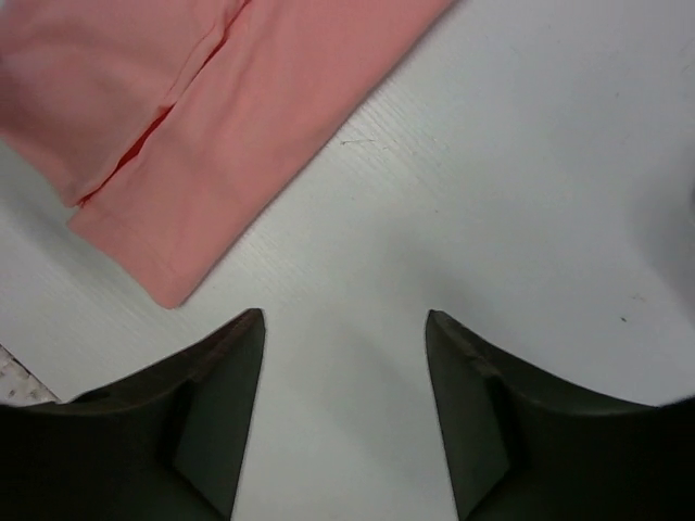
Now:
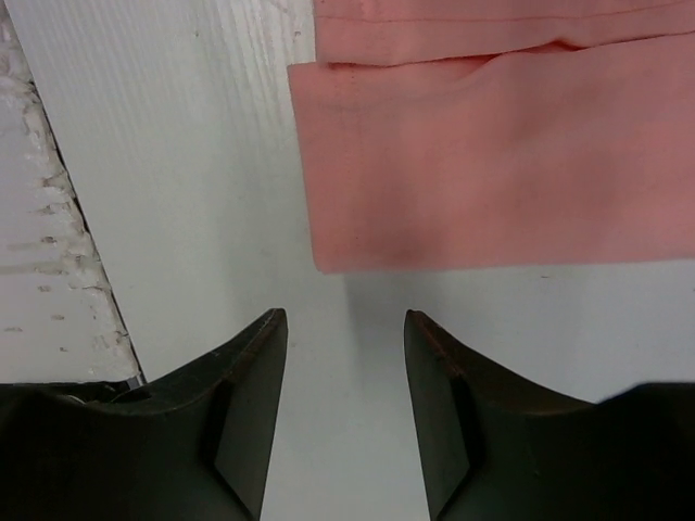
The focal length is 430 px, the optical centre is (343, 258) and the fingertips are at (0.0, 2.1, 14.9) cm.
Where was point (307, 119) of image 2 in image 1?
[90, 236]
